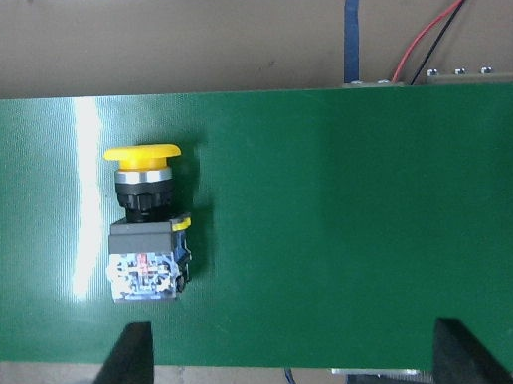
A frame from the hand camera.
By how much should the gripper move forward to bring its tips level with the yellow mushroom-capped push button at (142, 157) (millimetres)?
87 mm
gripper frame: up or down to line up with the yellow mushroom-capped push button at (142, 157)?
up
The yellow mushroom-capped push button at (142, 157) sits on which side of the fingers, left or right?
left
